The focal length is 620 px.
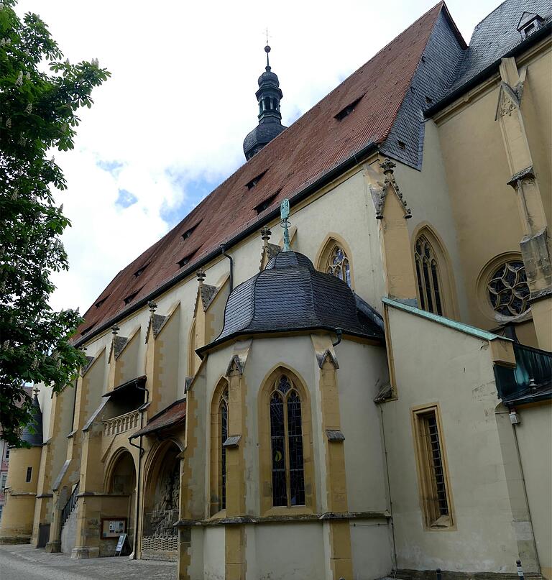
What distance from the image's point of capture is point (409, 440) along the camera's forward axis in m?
10.8

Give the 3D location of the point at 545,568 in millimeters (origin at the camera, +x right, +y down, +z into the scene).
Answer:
(3693, 3826, 8492)

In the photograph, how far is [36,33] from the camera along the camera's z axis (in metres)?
9.10

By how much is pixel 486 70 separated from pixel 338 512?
36.3 ft

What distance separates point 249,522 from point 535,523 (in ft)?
14.4

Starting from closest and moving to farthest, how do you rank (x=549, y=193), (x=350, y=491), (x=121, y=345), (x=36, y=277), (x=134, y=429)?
(x=36, y=277), (x=350, y=491), (x=549, y=193), (x=134, y=429), (x=121, y=345)

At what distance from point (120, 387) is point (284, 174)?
8791mm

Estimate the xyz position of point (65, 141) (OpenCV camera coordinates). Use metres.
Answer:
(-3.00, -2.12, 8.82)

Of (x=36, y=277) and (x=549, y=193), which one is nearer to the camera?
(x=36, y=277)

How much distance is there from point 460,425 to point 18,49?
8613 millimetres

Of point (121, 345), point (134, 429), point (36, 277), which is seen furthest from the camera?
point (121, 345)

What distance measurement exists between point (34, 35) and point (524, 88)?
1025cm

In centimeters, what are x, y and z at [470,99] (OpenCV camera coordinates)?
(490, -480, 1560)

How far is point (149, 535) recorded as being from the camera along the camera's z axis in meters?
16.9

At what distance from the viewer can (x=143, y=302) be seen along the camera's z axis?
915 inches

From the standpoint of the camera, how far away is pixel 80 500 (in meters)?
19.0

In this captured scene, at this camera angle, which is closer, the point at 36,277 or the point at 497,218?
the point at 36,277

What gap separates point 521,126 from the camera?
13.0 meters

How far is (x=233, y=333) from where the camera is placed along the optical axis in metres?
11.6

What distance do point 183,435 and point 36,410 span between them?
23.0 ft

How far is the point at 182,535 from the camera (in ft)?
37.8

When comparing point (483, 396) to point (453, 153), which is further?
point (453, 153)

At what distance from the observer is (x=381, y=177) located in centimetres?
1394
